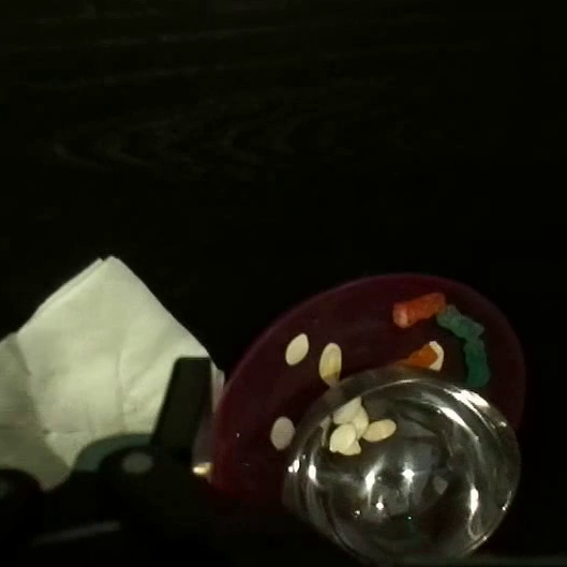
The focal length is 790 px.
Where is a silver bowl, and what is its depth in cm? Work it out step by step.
Location: (407, 501)
Edge pixels: (299, 421), (505, 513)
Size in the image = sqrt((505 - 299)^2 + (513 - 421)^2) = 226 px
Real size ≈ 12.1 cm
Depth = focal length * real size / size in the image = 790 * 12.1 / 226 = 42.3 cm
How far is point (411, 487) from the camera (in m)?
0.432
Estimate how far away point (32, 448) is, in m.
0.387
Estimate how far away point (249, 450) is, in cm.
43.0
